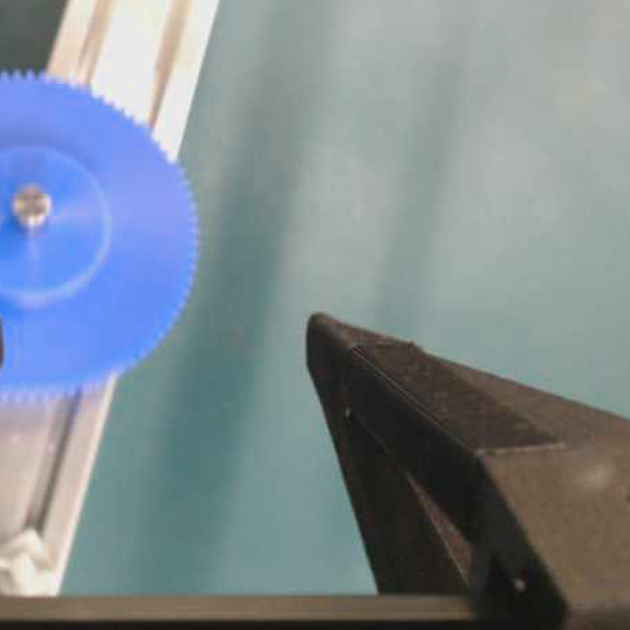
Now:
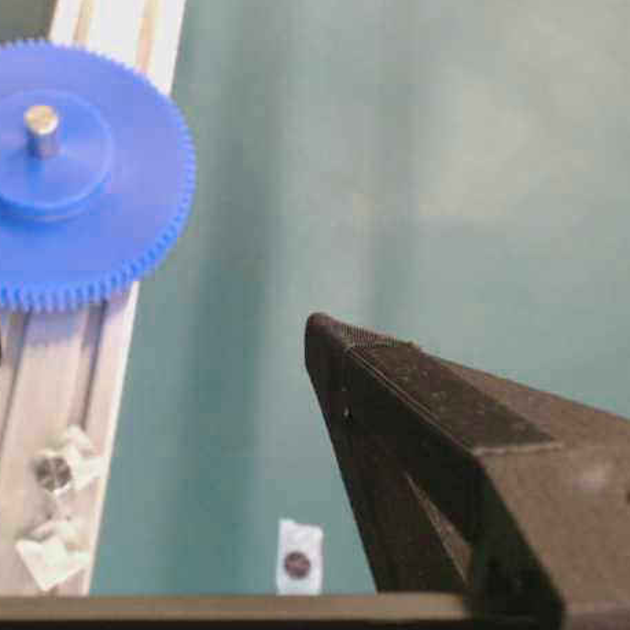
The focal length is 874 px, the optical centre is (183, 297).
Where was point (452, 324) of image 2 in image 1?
hidden
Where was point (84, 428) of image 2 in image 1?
[41, 531]
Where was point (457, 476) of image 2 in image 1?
on the gripper
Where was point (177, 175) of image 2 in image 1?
[177, 259]
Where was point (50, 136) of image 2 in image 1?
[39, 219]
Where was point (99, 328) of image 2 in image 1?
[70, 416]
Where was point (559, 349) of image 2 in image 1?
hidden
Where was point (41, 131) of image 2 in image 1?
[31, 220]
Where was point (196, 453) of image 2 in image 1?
[157, 554]
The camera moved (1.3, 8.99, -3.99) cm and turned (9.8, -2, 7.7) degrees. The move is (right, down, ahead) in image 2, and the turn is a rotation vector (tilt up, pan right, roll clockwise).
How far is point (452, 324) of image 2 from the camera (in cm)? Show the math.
Same point in image 1: hidden, so can't triangulate
Depth ≈ 38.7 cm
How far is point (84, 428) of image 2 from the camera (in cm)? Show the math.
Same point in image 1: (41, 531)
Lens distortion: small
With the camera's turn undone = (41, 531) rotated by (-9.8, 2, -7.7) degrees = (109, 715)
Disparity in y = 715 - 428 = 287 px
Pixels from centre = 715 - 297 = 418 px
Depth = (focal length × move down - pixels from centre × move ahead) / disparity = (874 × 8.99 - 418 × (-3.99)) / 287 = (7857.26 - (-1667.82)) / 287 = 9525.08 / 287 = 33.2 cm
